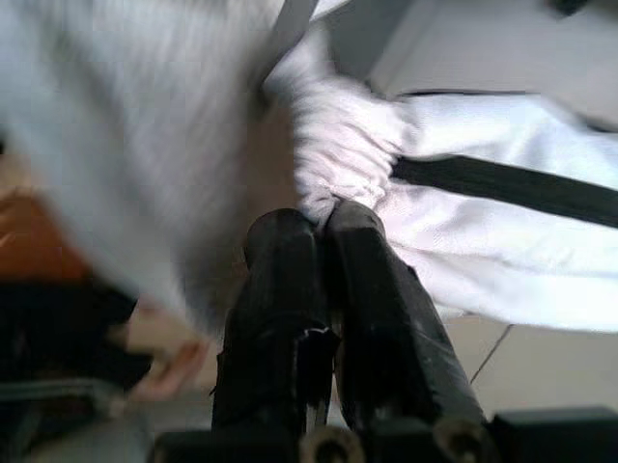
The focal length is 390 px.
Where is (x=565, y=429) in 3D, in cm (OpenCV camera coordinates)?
(3.5, 2.8, 5.2)

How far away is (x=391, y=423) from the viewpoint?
6.1cm

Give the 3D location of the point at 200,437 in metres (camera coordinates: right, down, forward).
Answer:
(-0.016, 0.031, 0.056)

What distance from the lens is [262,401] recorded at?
85mm

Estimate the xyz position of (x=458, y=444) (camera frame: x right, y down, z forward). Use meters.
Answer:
(0.022, 0.032, 0.057)

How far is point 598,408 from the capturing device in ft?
0.187

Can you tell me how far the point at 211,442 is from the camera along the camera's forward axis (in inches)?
2.15

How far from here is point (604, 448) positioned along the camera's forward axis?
2.12 inches

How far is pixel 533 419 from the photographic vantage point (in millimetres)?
53

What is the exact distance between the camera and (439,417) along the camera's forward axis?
0.068 m

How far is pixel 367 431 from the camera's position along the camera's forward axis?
0.199ft

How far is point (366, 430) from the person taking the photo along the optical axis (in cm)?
6.1
